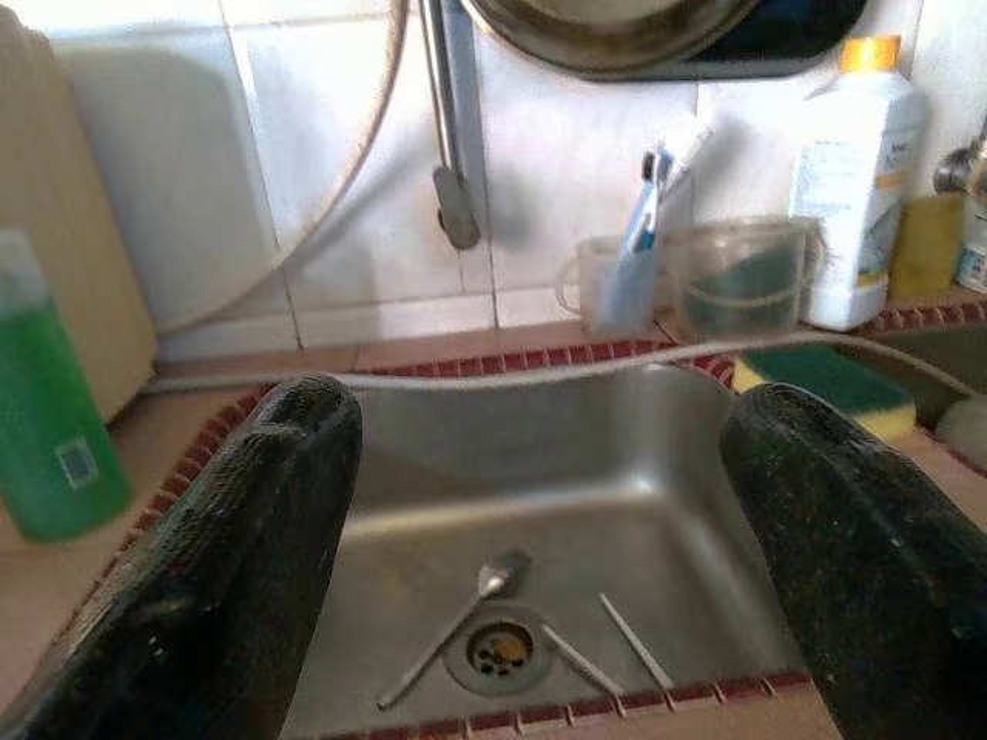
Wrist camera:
Would you mind estimating how wide the drain seen at (498, 655) is (mm)? A rough figure will do. Number only. 74
Compare the depth of the drain seen at (498, 655) and the sponge; which is closer to the camera? sponge
how far the drain seen at (498, 655) from the metal spoon seen at (501, 574)
Report lengths in mm. A rough figure will do. Number only. 76
Give the depth of the metal spoon seen at (501, 574) relative to the camera. Report lengths in mm. A rough figure will do. Number only. 530
